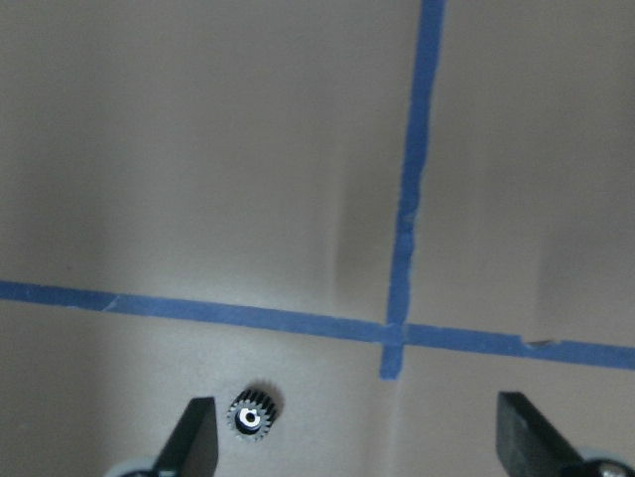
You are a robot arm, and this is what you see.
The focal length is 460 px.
Give me the range from the camera to pixel x=594, y=139.
[1] 37 centimetres
[2] 72 centimetres
[3] 19 centimetres
3

Could you estimate how far pixel x=266, y=172 is from the camera?
[1] 21 centimetres
[2] 42 centimetres
1

In the actual world, pixel x=458, y=138 is how far from pixel x=575, y=399?
[1] 42 centimetres
[2] 19 centimetres
[3] 28 centimetres
[4] 13 centimetres
4

Less than 8 centimetres between the lens and pixel x=515, y=165?
[1] Yes
[2] No
2

Judging from the image, how far is pixel x=515, y=165 from pixel x=184, y=213?
[1] 15 centimetres
[2] 10 centimetres
[3] 23 centimetres
1

I'd like the distance from the camera to pixel x=573, y=220.
[1] 19 centimetres
[2] 9 centimetres
1

